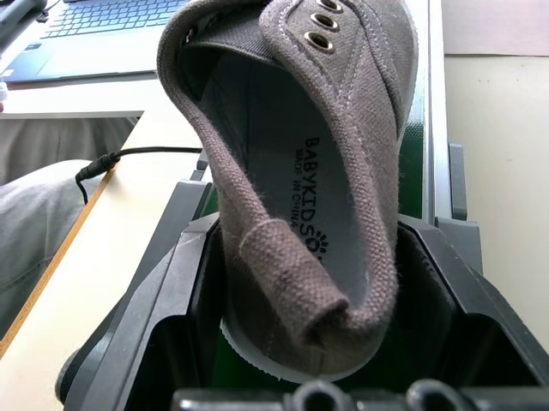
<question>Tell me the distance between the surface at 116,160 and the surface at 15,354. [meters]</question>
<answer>0.132</answer>
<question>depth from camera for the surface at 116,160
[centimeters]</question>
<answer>24.2</answer>
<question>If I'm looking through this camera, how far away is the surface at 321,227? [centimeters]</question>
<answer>8.6</answer>
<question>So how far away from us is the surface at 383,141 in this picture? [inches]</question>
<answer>2.8</answer>
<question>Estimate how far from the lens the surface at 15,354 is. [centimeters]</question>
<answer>17.6</answer>
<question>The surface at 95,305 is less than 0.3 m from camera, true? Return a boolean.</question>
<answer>True</answer>
